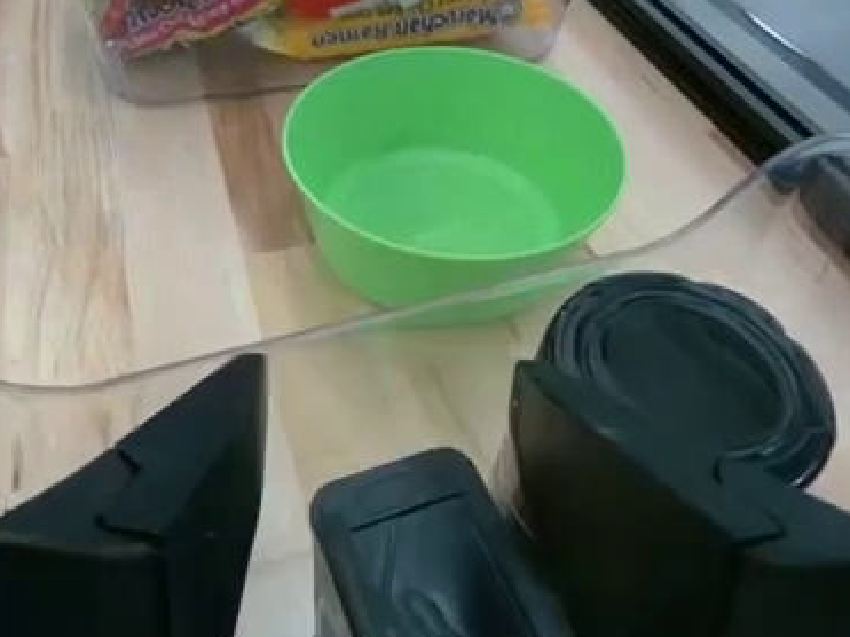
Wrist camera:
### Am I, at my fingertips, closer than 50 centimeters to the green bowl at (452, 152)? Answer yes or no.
Yes

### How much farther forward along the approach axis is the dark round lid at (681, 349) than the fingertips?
0.013 meters

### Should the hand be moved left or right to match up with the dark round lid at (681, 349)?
Right

